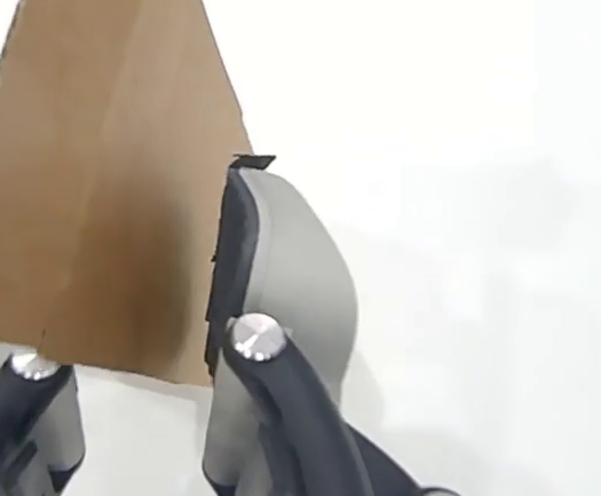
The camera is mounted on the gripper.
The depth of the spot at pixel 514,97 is 239 mm.
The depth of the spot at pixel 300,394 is 83 mm.
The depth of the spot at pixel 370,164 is 240 mm.
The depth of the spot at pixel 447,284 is 224 mm.
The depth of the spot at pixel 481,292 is 221 mm.
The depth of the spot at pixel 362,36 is 256 mm.
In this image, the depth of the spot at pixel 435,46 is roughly 249 mm.
